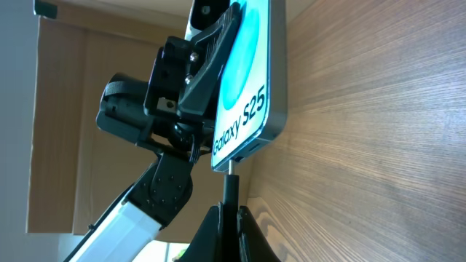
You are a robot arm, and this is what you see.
To get the tool pointing straight at the phone at (x=244, y=94), which way do I go and by how much? Reply in plain English.

I'd say 0.6 cm right and 4.3 cm up.

Hand frame: the charger plug at (x=230, y=186)'s up/down offset from the tool axis? Reply in plain English.

The charger plug at (x=230, y=186) is 1.3 cm up.

how much further forward from the fingertips to the phone at (x=244, y=94)
Reply in plain English.

Roughly 2.6 cm ahead of the tips.

